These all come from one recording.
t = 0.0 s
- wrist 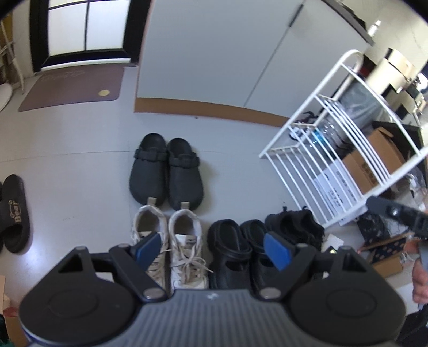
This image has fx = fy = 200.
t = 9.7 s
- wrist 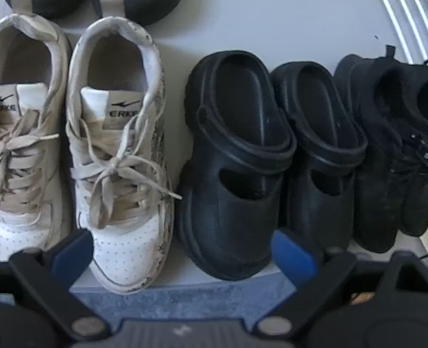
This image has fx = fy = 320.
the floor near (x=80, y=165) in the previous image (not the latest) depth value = 0.575 metres
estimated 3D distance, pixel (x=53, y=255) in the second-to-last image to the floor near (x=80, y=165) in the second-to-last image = 0.320 metres
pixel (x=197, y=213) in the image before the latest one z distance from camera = 0.635 metres
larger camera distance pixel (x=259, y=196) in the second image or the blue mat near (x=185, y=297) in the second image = the blue mat near (x=185, y=297) in the second image
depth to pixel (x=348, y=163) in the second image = 0.329 metres
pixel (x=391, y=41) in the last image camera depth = 0.490 metres
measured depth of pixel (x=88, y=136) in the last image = 0.239 metres
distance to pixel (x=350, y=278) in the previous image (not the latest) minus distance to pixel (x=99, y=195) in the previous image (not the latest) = -0.492 metres
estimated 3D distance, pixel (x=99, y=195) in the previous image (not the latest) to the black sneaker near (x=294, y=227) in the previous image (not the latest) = 0.655 metres
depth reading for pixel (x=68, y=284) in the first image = 0.056 metres
